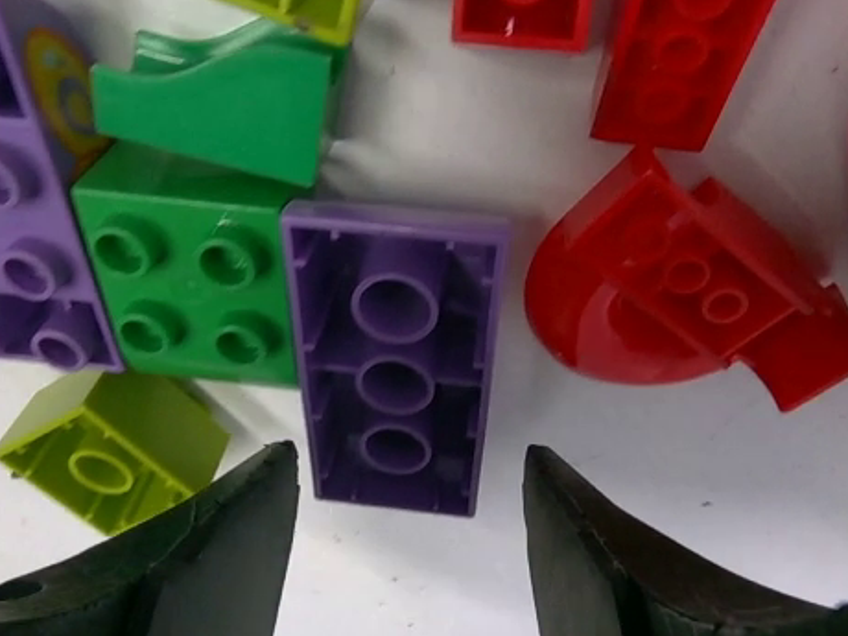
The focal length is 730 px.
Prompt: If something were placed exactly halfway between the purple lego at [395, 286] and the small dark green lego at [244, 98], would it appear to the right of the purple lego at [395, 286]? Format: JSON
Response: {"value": "no"}

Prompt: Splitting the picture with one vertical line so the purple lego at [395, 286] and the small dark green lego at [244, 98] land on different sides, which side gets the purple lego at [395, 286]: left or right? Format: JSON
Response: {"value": "right"}

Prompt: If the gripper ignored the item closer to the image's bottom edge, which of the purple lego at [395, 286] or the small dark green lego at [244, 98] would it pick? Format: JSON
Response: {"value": "the small dark green lego"}

